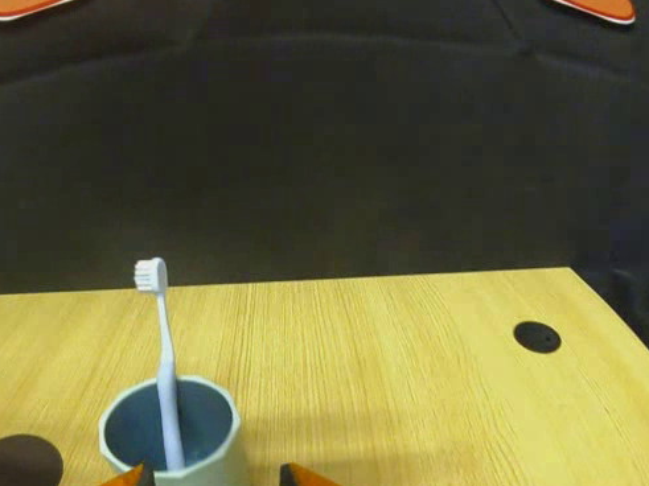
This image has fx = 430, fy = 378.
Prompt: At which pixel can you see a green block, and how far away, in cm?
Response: This image doesn't seem to have a green block in it.

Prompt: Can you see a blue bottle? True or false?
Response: False.

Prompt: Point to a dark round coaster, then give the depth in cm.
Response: 12,472, 20.3 centimeters

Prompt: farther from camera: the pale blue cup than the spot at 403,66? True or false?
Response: False.

